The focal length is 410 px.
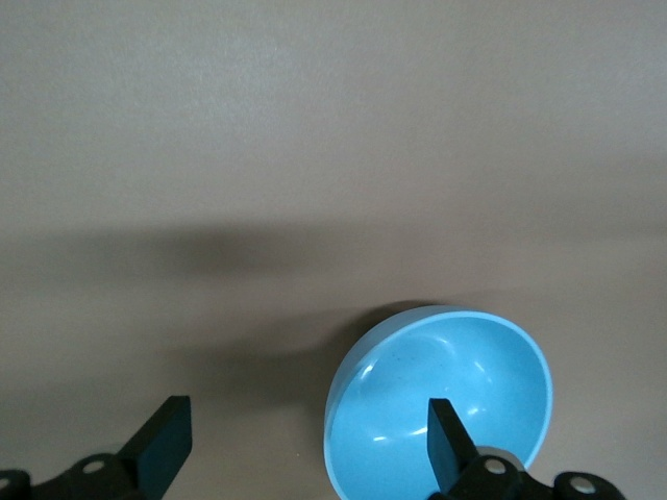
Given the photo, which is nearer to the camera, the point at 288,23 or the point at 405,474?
the point at 288,23

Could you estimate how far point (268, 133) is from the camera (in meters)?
0.212

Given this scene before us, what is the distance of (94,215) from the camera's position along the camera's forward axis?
202mm

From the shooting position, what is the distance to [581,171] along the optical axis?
0.263 m

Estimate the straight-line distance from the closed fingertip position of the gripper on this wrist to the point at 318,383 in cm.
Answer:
9.0

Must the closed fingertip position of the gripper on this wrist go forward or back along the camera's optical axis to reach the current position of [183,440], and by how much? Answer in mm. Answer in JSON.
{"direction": "back", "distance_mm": 21}

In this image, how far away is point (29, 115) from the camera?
18.6 cm

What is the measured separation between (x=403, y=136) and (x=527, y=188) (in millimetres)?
91

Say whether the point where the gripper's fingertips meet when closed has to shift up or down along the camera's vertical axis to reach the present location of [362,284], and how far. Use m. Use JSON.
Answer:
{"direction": "up", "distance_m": 0.044}

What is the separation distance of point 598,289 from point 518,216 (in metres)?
0.092

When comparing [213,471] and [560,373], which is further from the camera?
[560,373]

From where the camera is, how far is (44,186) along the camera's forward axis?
19.4 centimetres

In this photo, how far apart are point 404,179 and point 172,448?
6.95 inches

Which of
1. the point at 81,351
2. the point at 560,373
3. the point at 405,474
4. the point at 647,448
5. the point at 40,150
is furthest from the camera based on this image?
the point at 647,448

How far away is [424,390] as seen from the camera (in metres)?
0.258

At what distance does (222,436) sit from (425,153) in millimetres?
210

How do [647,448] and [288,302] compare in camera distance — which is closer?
[288,302]

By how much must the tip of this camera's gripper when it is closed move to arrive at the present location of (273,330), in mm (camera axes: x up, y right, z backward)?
(17, -27, -73)

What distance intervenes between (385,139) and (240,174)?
0.083m

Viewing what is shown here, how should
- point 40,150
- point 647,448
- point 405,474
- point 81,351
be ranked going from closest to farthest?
point 40,150
point 81,351
point 405,474
point 647,448

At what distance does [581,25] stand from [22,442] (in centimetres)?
39.8

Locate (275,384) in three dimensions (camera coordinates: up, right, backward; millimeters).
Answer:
(-79, -37, -246)

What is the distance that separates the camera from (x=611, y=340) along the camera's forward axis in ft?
0.996

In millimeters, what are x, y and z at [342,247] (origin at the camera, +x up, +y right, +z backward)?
(4, 3, -236)

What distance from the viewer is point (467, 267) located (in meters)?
0.259

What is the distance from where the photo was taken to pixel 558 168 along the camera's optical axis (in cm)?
25.9

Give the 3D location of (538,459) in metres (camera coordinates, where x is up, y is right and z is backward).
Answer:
(-0.161, 0.158, -0.314)
